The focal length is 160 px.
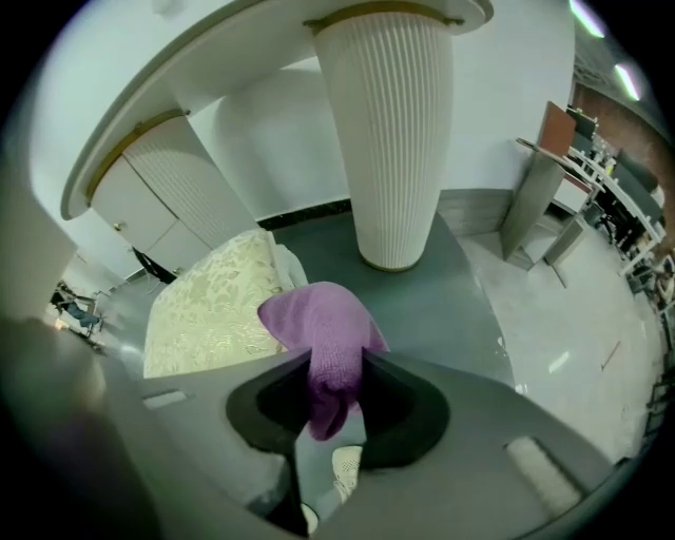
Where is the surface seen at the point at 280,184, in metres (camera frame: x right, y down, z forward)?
(-0.285, -0.427, 0.716)

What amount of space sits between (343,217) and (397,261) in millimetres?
438

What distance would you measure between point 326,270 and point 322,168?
480 millimetres

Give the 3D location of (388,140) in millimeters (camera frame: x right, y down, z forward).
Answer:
(98, -244, 246)

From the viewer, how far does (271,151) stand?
0.580 m

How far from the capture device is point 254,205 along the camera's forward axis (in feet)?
2.627

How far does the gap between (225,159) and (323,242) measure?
2.070 feet

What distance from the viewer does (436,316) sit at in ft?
1.640

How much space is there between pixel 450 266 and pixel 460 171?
549 millimetres

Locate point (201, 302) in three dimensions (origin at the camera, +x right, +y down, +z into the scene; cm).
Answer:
(-19.7, 4.8, 18.9)

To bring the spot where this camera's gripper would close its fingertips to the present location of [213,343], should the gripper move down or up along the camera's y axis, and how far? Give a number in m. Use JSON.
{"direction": "down", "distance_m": 0.036}

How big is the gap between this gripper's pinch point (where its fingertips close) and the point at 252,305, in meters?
0.113

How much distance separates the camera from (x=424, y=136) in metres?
0.226

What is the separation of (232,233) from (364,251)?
0.487 meters

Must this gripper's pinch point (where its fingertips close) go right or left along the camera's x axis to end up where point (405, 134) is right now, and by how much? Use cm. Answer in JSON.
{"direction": "right", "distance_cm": 13.3}

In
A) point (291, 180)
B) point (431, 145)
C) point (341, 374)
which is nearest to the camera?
point (341, 374)

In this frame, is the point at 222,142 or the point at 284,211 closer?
the point at 222,142

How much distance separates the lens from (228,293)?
0.612ft

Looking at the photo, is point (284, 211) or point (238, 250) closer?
point (238, 250)

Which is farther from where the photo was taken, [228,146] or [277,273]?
[228,146]

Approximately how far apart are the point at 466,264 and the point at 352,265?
49.9cm

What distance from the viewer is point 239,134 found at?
49.1 cm

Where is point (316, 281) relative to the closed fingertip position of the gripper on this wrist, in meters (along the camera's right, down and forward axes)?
(-0.080, -0.002, 0.577)

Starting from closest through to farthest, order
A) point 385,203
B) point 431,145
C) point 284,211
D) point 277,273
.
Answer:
point 277,273, point 431,145, point 385,203, point 284,211

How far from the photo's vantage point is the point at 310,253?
2.540 ft

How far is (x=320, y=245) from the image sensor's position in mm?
791

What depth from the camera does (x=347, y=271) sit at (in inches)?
26.61
